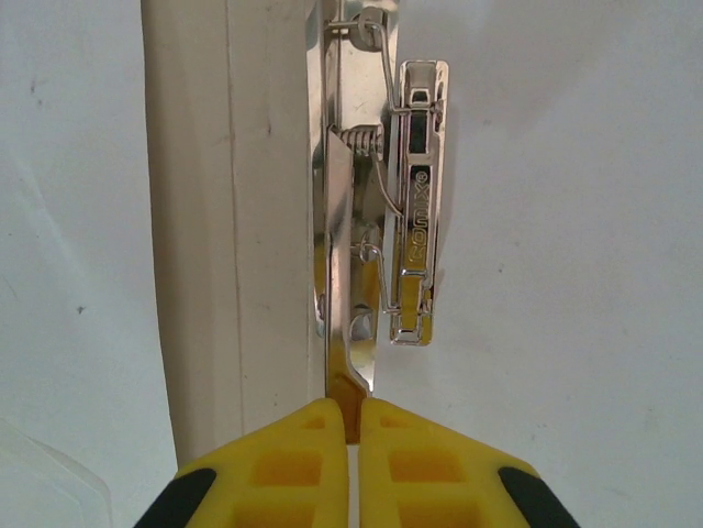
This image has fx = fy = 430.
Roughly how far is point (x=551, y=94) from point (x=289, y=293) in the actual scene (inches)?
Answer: 3.1 in
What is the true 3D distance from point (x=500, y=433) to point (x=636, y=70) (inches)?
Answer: 3.8 in
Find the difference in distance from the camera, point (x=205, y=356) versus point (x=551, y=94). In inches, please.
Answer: 1.0 in
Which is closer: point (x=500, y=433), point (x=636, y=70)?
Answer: Point (x=636, y=70)
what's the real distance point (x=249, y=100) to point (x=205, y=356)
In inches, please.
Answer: 2.8 in
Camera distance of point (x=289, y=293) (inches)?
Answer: 4.5 in
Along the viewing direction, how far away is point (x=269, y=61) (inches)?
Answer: 4.0 in
